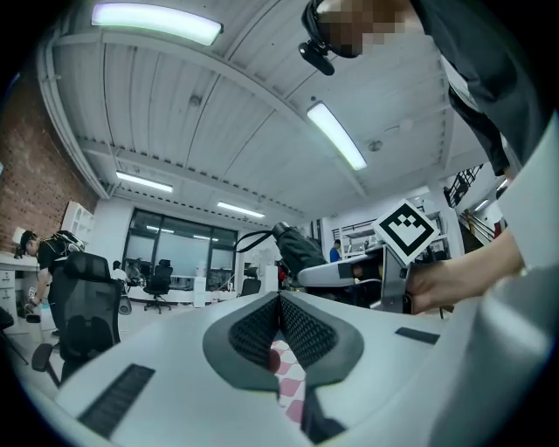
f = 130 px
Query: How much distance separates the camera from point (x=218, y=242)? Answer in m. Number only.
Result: 4.423
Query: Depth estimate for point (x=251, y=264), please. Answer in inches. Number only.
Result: 169.2
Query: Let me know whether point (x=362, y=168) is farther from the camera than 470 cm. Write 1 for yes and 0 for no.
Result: 0
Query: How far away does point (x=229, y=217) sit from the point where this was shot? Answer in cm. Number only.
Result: 456.5
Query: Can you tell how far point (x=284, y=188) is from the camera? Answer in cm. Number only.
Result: 289.2
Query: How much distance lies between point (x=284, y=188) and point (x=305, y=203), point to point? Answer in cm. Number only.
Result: 94.9
